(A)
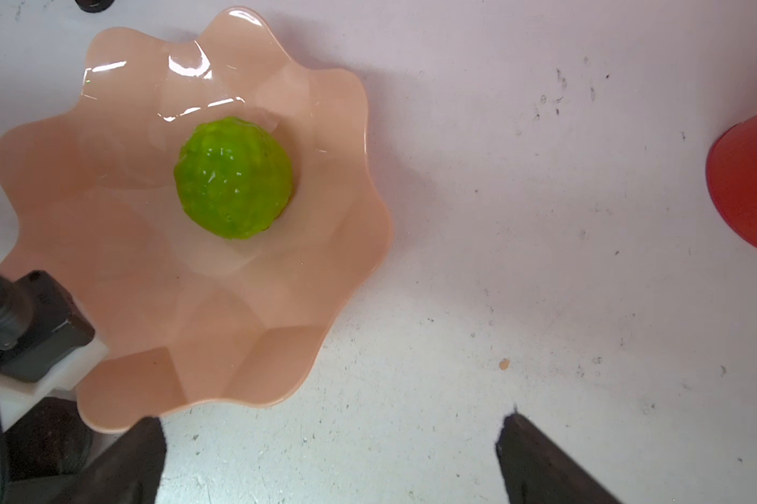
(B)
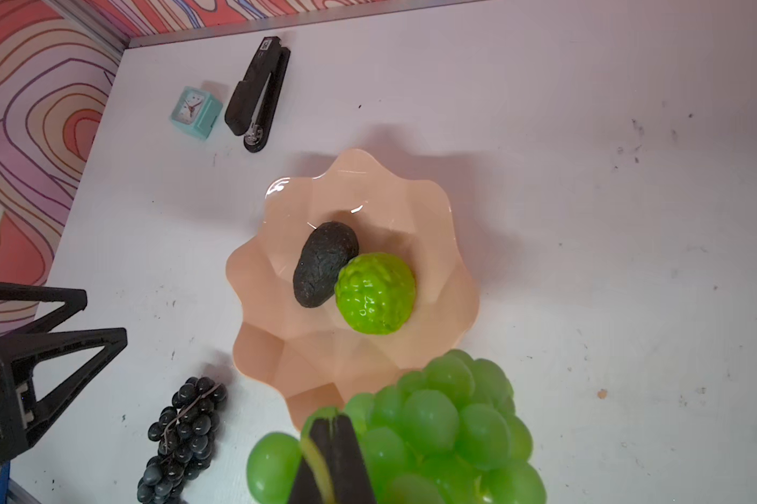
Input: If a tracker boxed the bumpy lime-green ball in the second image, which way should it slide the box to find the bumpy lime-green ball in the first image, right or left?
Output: Left.
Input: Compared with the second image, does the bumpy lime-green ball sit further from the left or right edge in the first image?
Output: Right.
